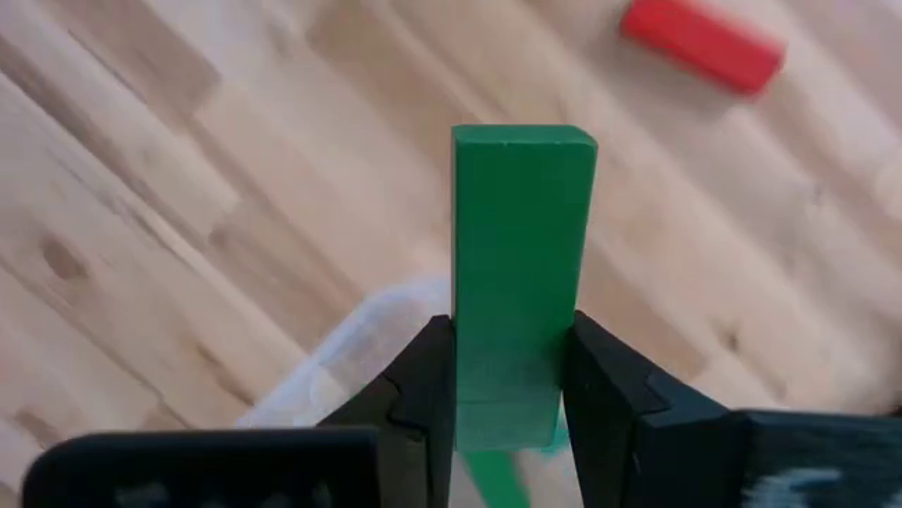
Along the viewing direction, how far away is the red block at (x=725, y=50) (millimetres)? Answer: 221 millimetres
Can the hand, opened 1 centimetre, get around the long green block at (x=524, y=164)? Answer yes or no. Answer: No
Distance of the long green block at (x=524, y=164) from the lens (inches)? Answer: 3.2 inches
